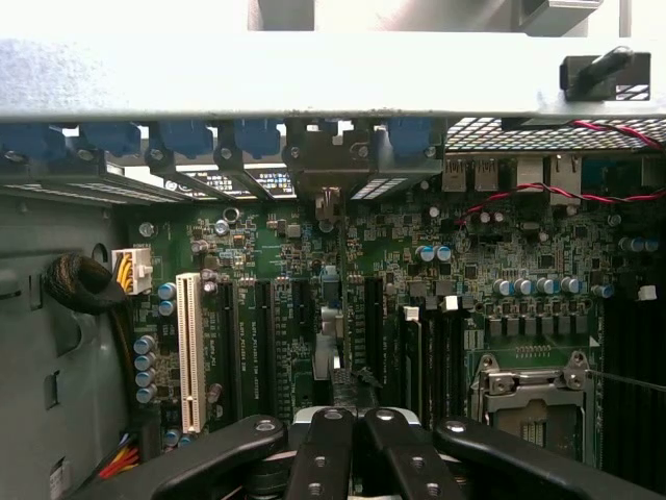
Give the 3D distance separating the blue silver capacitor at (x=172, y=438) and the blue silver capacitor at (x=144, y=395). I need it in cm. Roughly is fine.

Approx. 3 cm

